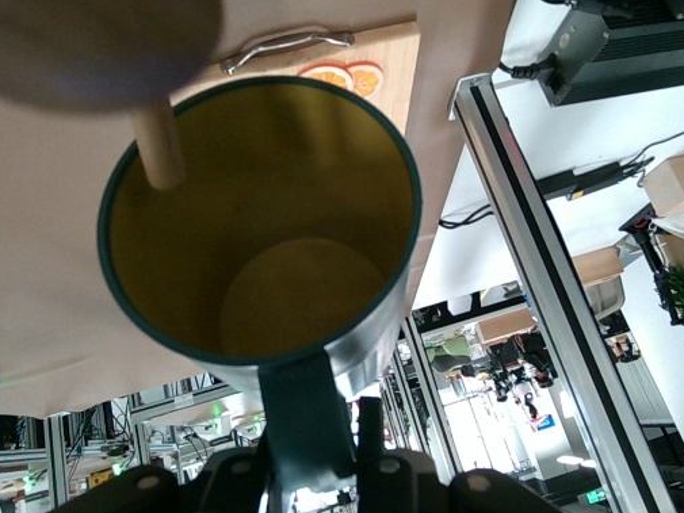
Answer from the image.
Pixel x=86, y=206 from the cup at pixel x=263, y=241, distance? It's about 48.4 cm.
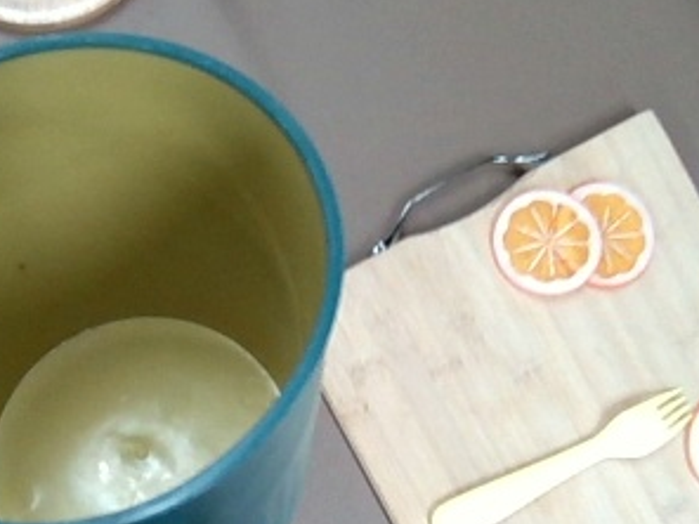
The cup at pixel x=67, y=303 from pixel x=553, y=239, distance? It's about 36.1 cm.
